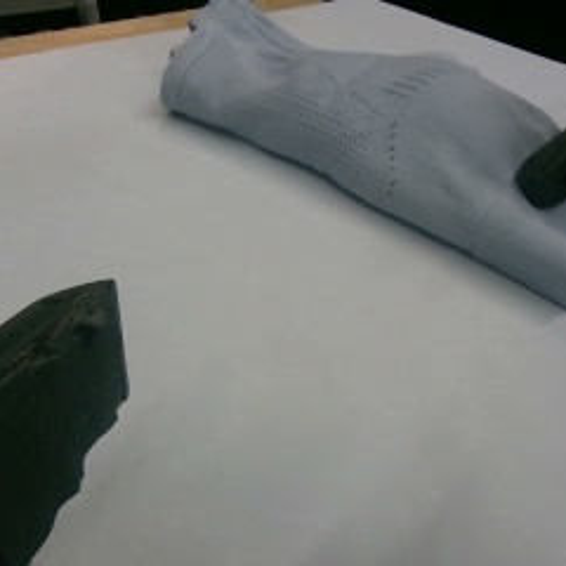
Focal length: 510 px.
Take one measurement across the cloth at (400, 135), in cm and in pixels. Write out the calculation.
Actual span: about 9.7 cm
Opposite edges: (366, 204), (441, 55)
Span in the image = sqrt((441 - 366)^2 + (204 - 55)^2) = 167 px
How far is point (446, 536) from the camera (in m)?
0.156
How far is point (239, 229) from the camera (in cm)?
25.5
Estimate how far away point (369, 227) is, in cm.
27.1
